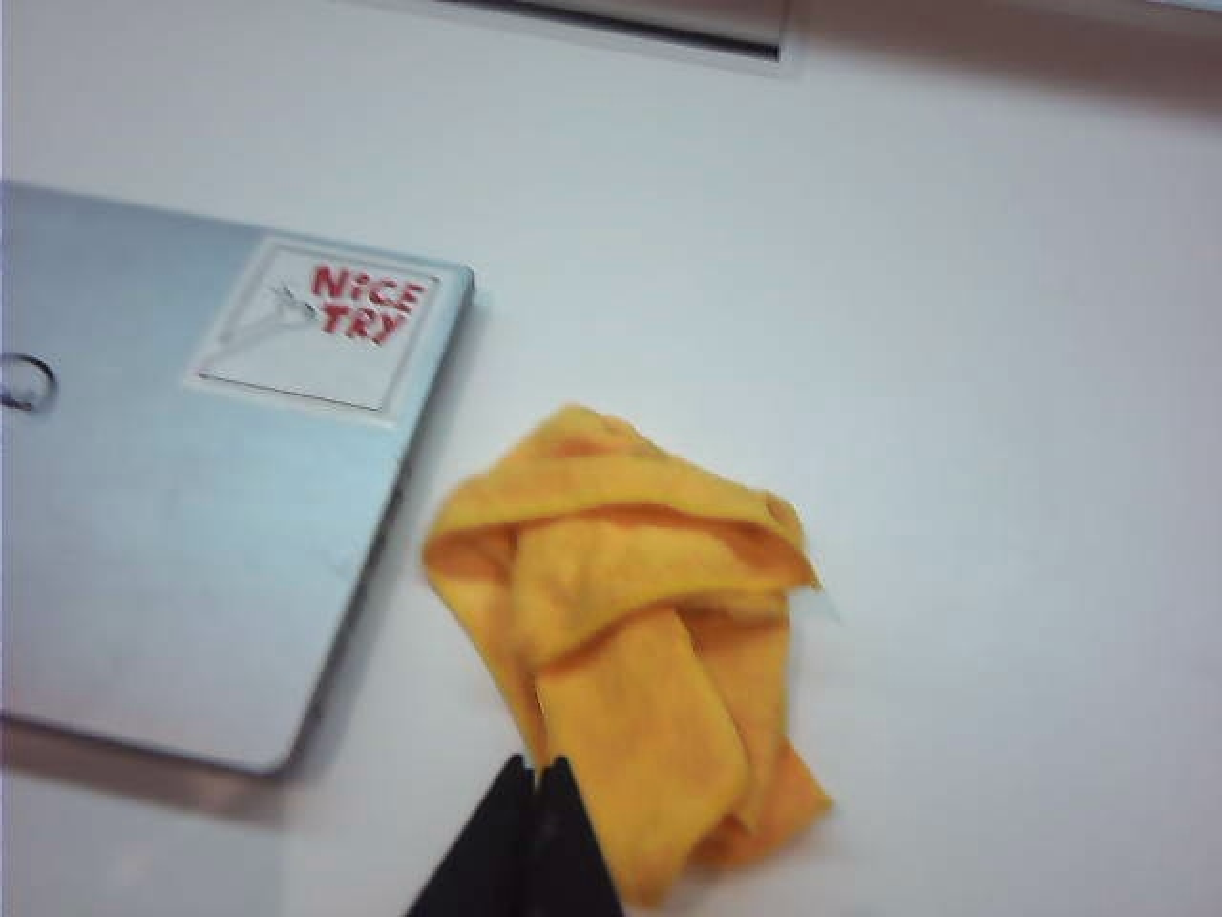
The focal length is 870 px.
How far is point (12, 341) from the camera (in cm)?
36.2
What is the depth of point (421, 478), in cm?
36.2
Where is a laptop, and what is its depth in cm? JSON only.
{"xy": [218, 383], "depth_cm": 35.7}
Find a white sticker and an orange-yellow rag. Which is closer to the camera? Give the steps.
White sticker: at (316, 329), depth ≈ 37.6 cm
Orange-yellow rag: at (617, 577), depth ≈ 30.1 cm
Compare the depths: 30.1 < 37.6
Closer to the camera: orange-yellow rag
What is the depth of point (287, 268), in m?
0.394
